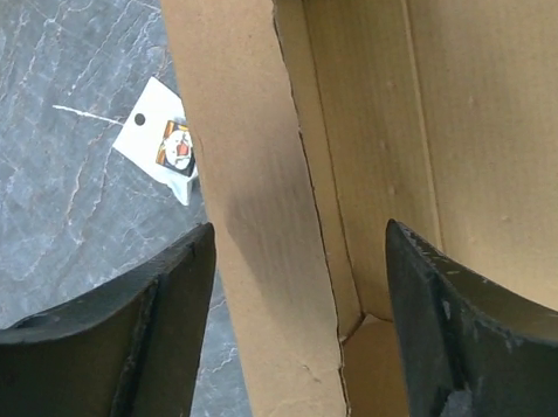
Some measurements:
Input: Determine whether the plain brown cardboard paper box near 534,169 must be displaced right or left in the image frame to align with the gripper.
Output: left
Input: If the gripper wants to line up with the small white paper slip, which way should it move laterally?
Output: left
